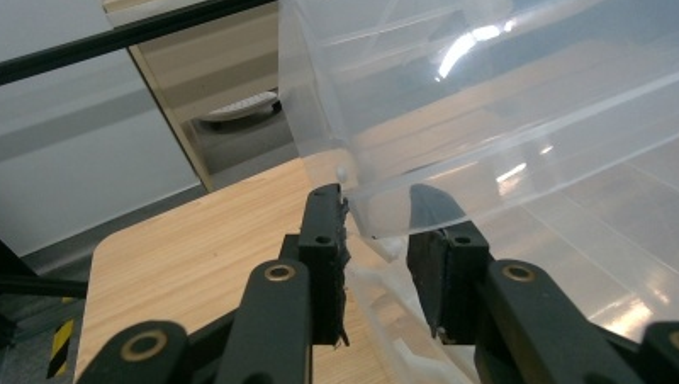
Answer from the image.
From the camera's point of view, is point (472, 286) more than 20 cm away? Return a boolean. False
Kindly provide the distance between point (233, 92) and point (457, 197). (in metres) About 1.397 m.
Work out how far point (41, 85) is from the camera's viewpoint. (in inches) About 42.7 in.
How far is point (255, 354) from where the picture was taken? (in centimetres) About 5.2 cm.
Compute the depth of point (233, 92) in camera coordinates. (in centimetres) About 136.7 cm.
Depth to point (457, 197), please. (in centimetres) About 8.7 cm.
